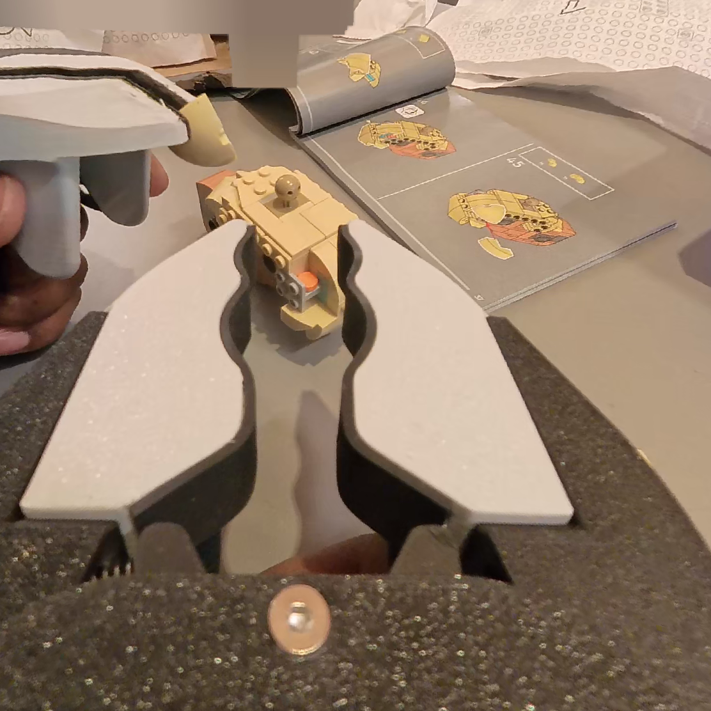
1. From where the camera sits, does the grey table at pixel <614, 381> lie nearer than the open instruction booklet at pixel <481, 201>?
Yes.
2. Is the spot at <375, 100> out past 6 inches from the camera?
Yes.
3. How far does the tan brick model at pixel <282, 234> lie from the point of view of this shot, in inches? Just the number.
7.3
